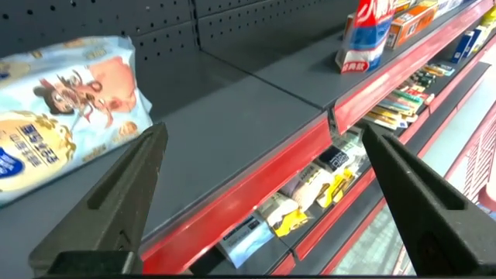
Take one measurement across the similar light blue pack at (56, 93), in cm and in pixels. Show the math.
Actual span ≈ 12.2 cm
Endpoints: (43, 47), (79, 166)
Span in pixels = sqrt((79 - 43)^2 + (166 - 47)^2) = 124 px
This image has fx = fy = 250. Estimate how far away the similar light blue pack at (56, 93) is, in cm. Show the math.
Distance from the camera = focal length * actual span / span in pixels = 250 * 12.2 / 124 = 24.6 cm
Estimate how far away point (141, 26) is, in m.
0.412
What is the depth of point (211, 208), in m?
0.242
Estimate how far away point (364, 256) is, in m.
1.054
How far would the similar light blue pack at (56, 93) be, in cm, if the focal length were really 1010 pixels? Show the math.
Distance from the camera = focal length * actual span / span in pixels = 1010 * 12.2 / 124 = 99.4 cm
